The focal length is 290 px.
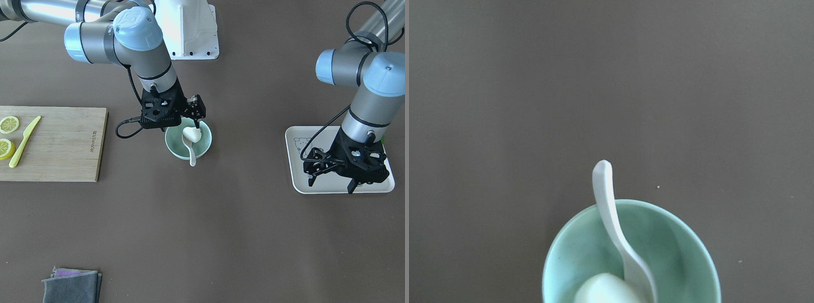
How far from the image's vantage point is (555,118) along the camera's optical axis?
11.92 inches

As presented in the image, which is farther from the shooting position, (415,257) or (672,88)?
(415,257)

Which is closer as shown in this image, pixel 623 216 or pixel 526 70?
pixel 623 216

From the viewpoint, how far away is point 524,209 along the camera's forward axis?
302 mm

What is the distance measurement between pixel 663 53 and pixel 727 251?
0.623ft

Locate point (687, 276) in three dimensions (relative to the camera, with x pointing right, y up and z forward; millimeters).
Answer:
(58, -99, 229)

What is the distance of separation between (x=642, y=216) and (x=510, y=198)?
15.0cm

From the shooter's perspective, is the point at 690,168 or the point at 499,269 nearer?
the point at 690,168

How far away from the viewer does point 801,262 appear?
0.784 ft

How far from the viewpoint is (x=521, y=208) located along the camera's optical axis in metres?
0.303

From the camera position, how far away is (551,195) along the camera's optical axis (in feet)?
0.972

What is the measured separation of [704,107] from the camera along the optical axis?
0.879 ft

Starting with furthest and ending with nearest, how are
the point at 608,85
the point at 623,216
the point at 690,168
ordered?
the point at 608,85, the point at 690,168, the point at 623,216

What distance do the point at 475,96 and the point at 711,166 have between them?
262 mm

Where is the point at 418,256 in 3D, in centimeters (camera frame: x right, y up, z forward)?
(-21.9, -11.9, 32.8)

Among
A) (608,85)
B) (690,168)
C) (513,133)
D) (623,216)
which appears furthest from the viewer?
(513,133)

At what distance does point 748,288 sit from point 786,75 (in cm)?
18.7

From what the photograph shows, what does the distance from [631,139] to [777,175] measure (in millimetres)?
130

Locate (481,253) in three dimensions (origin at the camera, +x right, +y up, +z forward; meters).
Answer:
(-0.138, -0.110, 0.309)

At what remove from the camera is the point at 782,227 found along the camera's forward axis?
24.5 centimetres

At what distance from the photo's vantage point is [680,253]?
0.753 feet

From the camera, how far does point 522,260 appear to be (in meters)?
0.297
